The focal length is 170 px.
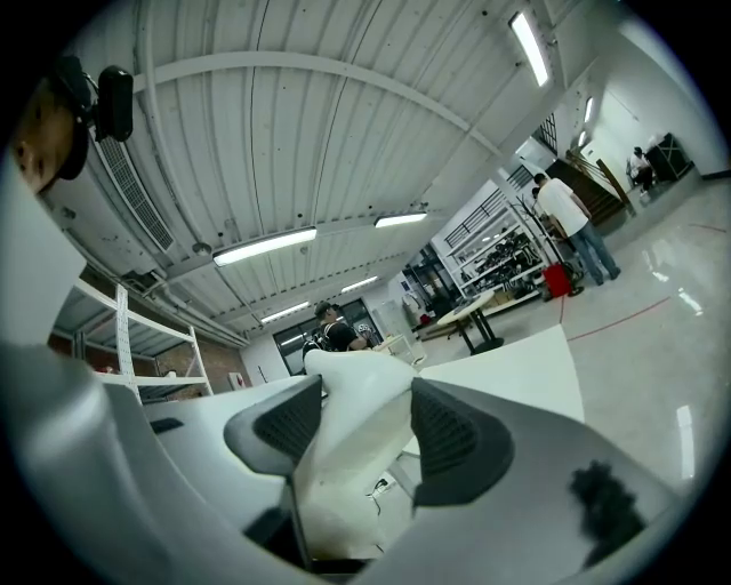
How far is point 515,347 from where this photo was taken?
58.1 cm

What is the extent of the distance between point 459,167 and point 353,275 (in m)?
3.397

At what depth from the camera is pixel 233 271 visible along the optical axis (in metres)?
2.163

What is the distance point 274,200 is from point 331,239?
130.4 centimetres

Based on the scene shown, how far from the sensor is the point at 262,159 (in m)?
1.144

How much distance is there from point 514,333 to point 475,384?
2374 millimetres

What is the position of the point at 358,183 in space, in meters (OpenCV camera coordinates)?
(-0.116, -1.458, 2.015)

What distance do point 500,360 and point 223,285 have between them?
10.962 ft

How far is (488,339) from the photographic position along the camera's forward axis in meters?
2.074

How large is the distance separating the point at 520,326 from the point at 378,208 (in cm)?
300.6

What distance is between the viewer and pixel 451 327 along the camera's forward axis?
14.095ft

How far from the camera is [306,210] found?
6.619 feet

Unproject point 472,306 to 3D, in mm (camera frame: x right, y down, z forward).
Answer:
(1430, 165, 2114)

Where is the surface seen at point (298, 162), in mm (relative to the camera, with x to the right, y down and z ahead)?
(-670, -1296, 1376)

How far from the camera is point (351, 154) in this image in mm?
1570

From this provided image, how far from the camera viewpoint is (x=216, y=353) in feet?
9.017

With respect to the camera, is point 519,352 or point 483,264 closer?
point 519,352

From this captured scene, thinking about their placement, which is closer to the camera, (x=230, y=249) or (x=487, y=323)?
(x=230, y=249)

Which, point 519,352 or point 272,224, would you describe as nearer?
point 519,352

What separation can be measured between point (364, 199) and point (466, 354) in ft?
9.786

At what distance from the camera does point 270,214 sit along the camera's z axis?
1.749 metres

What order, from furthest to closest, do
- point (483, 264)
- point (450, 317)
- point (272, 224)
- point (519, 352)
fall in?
point (483, 264) → point (450, 317) → point (272, 224) → point (519, 352)

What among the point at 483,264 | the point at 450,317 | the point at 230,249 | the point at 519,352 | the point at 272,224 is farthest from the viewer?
the point at 483,264
